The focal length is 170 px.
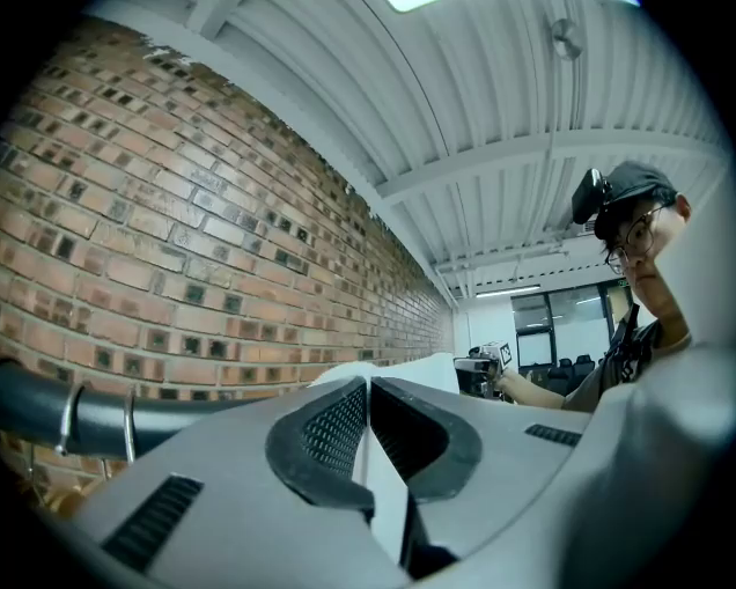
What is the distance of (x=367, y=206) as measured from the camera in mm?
1076

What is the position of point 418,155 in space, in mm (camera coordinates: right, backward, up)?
(396, -1129, 1082)

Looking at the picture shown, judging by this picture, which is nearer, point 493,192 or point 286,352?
point 286,352

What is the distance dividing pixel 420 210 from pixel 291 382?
6.106 ft

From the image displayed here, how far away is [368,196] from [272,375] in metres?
1.16

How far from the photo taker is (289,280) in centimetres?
54.6

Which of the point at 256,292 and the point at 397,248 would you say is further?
the point at 397,248

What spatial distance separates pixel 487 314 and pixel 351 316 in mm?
3753

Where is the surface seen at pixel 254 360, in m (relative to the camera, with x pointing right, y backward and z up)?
(-0.308, -0.408, -0.180)

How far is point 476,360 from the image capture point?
1.215ft

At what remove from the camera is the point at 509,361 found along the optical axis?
38.2 cm

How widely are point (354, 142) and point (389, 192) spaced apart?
0.48m

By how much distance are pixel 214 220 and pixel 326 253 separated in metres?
0.43

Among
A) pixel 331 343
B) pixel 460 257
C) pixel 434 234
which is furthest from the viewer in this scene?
pixel 460 257

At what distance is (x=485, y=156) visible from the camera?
0.93 metres

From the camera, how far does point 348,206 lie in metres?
0.89

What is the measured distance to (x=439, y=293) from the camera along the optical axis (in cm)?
272.4

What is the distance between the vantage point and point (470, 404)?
0.07 meters

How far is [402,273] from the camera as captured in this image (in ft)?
4.63

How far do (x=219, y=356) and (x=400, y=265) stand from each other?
1.30 metres

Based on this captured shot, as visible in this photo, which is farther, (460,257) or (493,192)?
(460,257)

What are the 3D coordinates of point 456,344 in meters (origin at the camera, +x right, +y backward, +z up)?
(1.949, -3.559, -1.098)

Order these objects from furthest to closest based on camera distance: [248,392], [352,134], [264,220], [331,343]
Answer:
[352,134] > [331,343] > [264,220] > [248,392]
